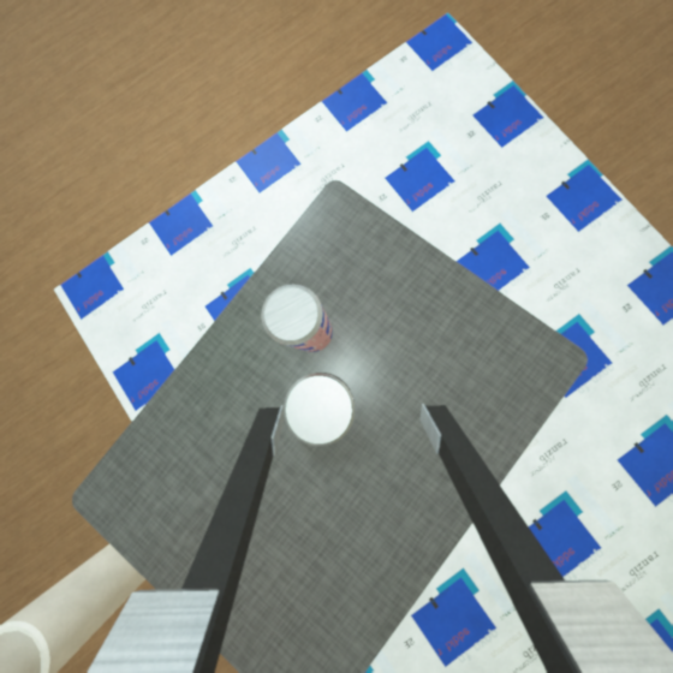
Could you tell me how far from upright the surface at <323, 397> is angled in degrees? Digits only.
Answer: 90
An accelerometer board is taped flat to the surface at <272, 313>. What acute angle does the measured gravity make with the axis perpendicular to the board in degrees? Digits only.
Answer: 1
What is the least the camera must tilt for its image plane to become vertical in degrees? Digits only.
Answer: 83
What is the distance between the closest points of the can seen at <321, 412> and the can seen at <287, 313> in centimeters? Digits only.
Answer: 2.7
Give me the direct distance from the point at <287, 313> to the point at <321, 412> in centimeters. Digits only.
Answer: 14.2
